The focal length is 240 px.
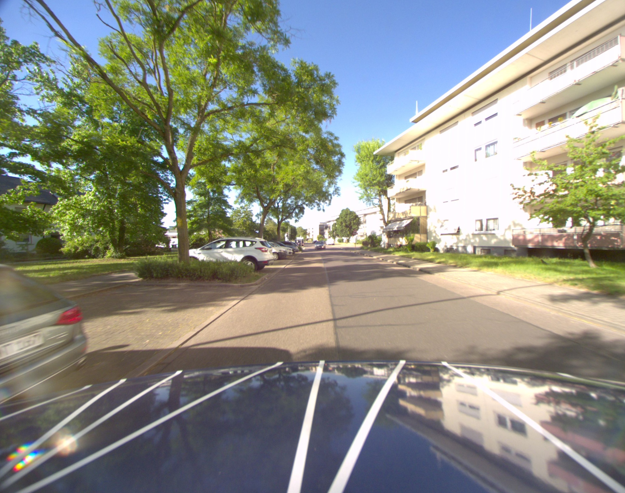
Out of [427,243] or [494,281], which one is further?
[427,243]

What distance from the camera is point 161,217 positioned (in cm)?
2053

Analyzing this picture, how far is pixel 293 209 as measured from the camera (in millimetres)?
35285

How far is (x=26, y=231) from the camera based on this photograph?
14.1 metres

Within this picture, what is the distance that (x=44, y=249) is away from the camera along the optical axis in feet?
88.8

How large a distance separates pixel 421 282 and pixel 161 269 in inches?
373

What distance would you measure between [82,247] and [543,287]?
32.0 meters

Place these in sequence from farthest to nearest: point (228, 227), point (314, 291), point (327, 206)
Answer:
point (327, 206), point (228, 227), point (314, 291)

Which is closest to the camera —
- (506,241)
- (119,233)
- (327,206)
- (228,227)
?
(506,241)

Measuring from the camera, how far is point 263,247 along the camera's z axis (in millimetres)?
11348

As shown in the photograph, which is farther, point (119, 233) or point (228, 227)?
point (228, 227)

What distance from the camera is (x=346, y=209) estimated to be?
247 feet

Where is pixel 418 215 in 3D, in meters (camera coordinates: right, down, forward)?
(10.41, -3.01, 22.85)

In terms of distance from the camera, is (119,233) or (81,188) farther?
(119,233)

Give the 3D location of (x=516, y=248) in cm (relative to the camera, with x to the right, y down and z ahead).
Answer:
(1280, 12, 1436)

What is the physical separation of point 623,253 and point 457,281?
394 inches

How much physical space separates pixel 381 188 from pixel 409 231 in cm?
754

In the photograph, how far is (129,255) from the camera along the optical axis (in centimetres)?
2486

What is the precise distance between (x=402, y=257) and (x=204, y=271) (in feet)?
49.3

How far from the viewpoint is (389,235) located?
1057 inches

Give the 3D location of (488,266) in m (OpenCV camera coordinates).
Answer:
(8.28, 0.91, 10.79)

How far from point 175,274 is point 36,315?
664 cm

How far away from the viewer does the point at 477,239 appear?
58.9 ft
